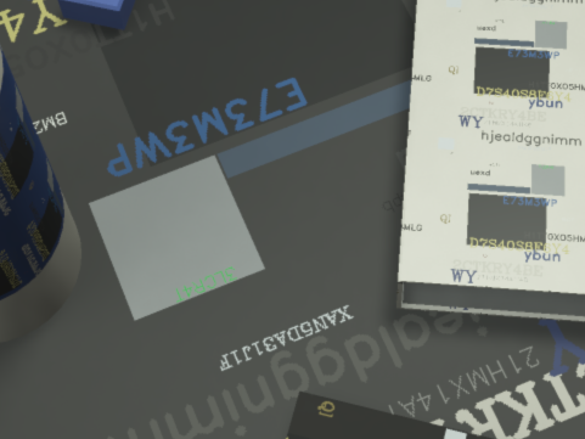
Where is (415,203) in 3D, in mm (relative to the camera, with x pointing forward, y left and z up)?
(581, -50, 6)

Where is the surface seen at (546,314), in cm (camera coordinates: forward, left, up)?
(58.8, -10.5, -3.9)

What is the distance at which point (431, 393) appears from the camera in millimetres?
577

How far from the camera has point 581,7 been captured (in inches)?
24.31

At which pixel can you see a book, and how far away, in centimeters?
[579, 119], 59.4 centimeters

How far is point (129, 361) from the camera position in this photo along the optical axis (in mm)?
588

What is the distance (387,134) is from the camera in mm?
628

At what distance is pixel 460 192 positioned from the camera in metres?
0.582

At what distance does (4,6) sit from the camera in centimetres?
66.6

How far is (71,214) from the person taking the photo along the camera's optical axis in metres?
0.603

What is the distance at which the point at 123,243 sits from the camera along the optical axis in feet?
2.005
